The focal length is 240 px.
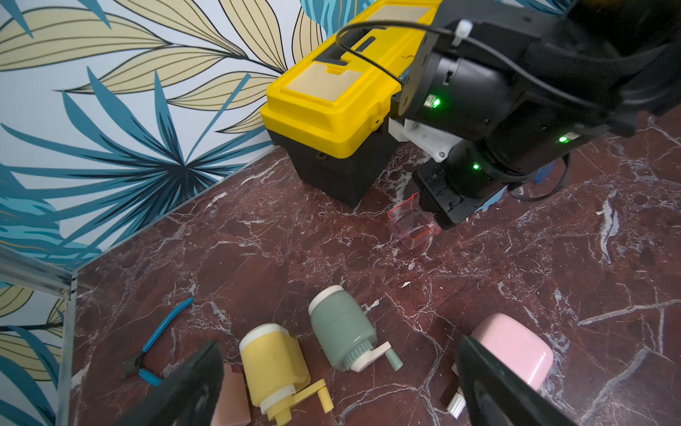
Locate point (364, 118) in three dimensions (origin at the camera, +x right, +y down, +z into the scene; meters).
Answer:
(0.032, -0.113, 0.313)

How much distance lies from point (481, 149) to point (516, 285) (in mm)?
217

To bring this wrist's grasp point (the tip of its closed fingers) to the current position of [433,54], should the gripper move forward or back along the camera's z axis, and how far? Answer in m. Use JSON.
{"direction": "forward", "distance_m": 0.046}

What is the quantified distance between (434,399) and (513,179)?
23.6cm

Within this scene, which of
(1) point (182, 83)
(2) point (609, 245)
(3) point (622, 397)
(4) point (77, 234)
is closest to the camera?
(3) point (622, 397)

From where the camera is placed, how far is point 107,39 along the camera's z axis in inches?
13.71

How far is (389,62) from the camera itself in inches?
13.21

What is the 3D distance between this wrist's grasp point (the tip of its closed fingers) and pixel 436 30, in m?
0.16

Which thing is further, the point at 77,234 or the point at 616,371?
the point at 77,234

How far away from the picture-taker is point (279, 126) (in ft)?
1.16

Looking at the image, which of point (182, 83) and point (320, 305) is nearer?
point (320, 305)

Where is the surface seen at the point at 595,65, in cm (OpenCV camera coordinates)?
(13.3, -7.1, 12.4)

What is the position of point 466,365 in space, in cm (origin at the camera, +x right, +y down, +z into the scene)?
(4.6, 5.3, 8.7)

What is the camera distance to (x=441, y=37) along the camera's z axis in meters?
0.14

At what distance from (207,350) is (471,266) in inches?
13.66

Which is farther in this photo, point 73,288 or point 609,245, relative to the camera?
point 73,288

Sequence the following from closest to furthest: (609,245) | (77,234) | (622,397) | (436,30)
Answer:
(436,30) < (622,397) < (609,245) < (77,234)

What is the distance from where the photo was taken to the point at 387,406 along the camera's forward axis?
0.891 feet

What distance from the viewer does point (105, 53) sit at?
0.35m

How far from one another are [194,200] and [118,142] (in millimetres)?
152

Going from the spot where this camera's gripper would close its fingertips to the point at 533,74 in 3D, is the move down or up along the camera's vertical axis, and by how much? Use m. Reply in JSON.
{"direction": "up", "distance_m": 0.125}

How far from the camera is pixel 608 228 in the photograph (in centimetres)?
33.6

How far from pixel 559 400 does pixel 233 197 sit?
561 mm

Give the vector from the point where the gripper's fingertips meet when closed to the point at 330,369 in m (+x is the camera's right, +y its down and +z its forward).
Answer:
(-0.012, 0.137, 0.206)

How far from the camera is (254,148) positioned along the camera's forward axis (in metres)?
0.57

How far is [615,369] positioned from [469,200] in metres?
0.24

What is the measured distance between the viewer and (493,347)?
22.0cm
